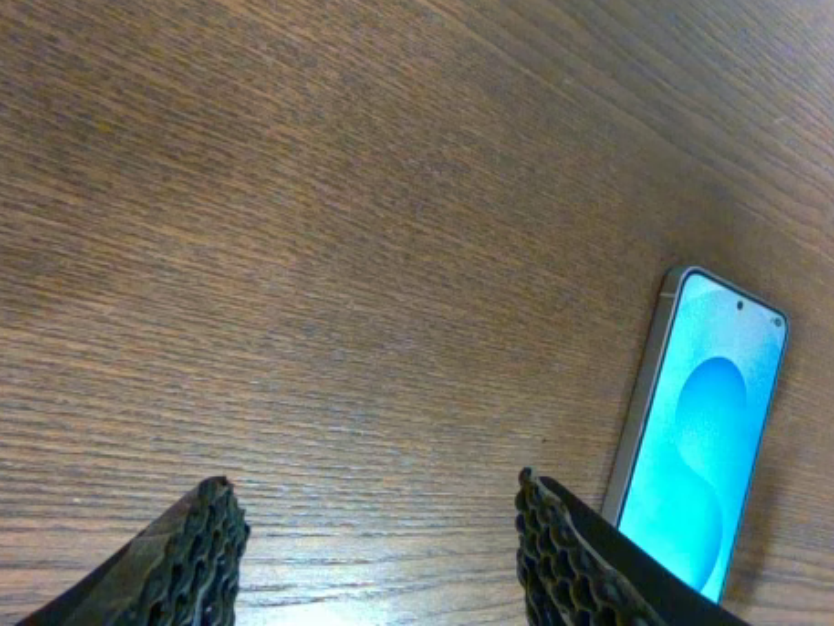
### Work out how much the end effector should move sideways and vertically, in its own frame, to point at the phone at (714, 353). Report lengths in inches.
right: 4.7 inches, then down: 1.5 inches

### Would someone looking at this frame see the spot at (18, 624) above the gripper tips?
no

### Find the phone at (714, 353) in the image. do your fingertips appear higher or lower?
lower

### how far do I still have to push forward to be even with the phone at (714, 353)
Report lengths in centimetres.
around 11.0 centimetres

